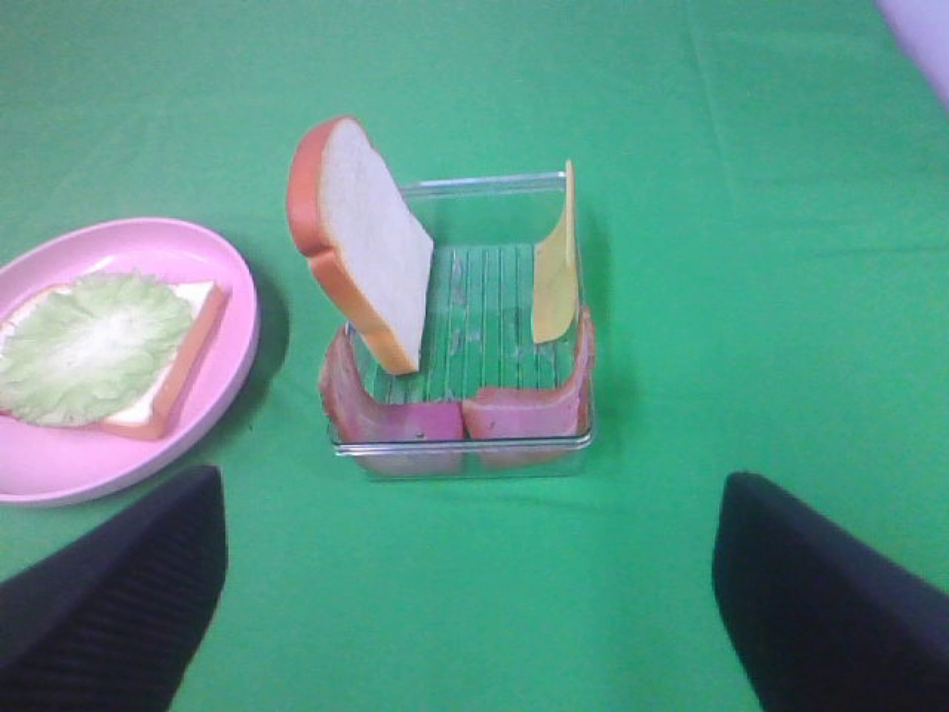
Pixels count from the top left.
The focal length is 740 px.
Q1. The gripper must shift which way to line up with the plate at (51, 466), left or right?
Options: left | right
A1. left

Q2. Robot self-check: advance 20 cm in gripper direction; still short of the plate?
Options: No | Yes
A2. Yes

